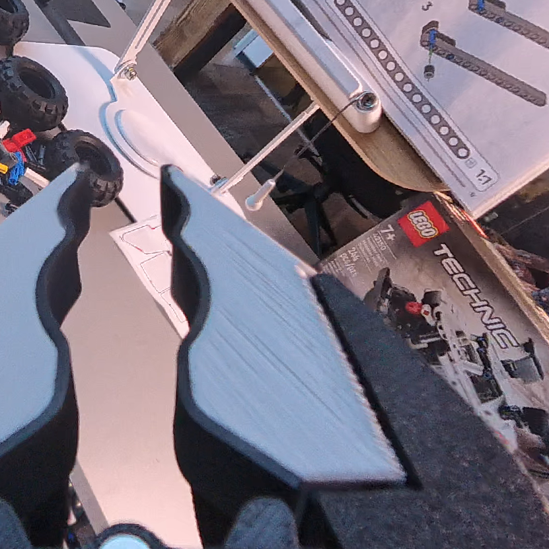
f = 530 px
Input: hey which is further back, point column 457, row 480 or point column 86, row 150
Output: point column 86, row 150
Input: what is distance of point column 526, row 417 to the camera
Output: 43.9 centimeters
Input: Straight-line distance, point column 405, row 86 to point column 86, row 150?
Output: 20.0 centimeters
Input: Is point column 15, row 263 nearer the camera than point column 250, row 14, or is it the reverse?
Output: point column 15, row 263
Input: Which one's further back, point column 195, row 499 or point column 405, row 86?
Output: point column 405, row 86
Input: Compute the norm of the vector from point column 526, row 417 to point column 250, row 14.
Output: 33.4 centimeters
